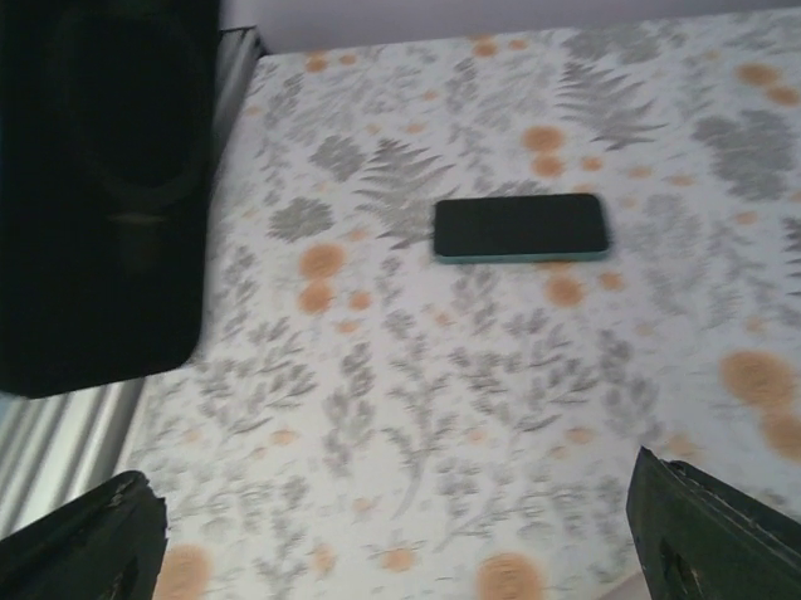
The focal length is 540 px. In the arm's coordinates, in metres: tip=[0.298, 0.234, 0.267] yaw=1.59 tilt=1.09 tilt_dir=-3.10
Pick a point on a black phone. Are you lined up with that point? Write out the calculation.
Black phone: pixel (538, 227)
Where the gripper would land if it went straight down: below the image
Error right in the image ≈ 0.099 m
Error up in the image ≈ 0.299 m
Image right, in the arm's axes = (cos(yaw), sin(yaw)) = (cos(1.59), sin(1.59)) = (-0.019, 1.000)
Image up, in the arm's axes = (-sin(yaw), cos(yaw)) = (-1.000, -0.019)
Move = error right × image right + error up × image up = 0.099 × (-0.019, 1.000) + 0.299 × (-1.000, -0.019) = (-0.301, 0.093) m
New position = tip + move = (0.298, 0.234) + (-0.301, 0.093) = (-0.003, 0.327) m
Distance to move = √((-0.301)² + 0.093²) = 0.315 m
Lined up (within 0.02 m)? 0.315 ≥ 0.02, so no
